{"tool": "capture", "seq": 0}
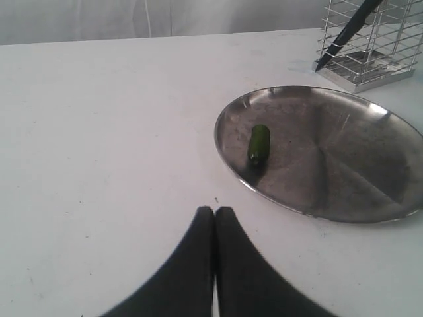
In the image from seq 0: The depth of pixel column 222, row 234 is 94 millimetres.
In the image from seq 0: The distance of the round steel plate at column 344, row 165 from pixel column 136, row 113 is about 273 millimetres.
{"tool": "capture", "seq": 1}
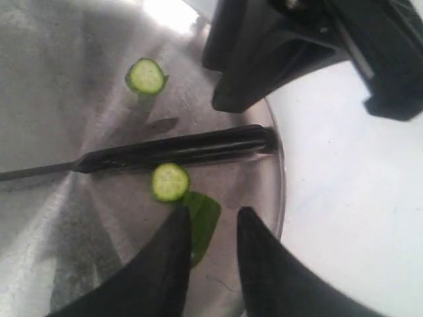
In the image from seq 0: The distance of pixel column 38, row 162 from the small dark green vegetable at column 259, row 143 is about 242 millimetres.
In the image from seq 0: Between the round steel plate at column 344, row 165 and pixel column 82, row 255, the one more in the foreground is pixel column 82, row 255.
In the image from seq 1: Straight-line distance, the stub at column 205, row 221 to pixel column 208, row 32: 144 millimetres.
